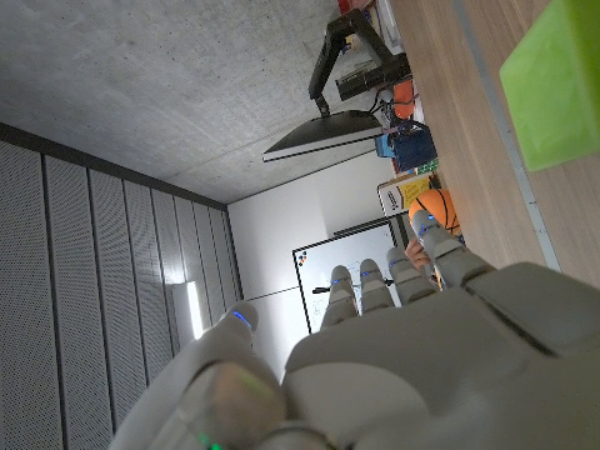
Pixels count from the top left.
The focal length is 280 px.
The distance from the camera to the spot at (455, 194) is 0.48 meters.
Looking through the camera, the spot at (98, 89) is about 1.22 meters away.
Relative to the camera, the spot at (98, 118) sits at a depth of 1.37 meters.
As far as I can tell, the spot at (231, 194) is 2.58 meters from the camera.
The spot at (13, 166) sits 1.28 meters from the camera.
The spot at (119, 310) is at a depth of 1.51 meters.
From the lens, the spot at (196, 70) is about 1.23 meters away.
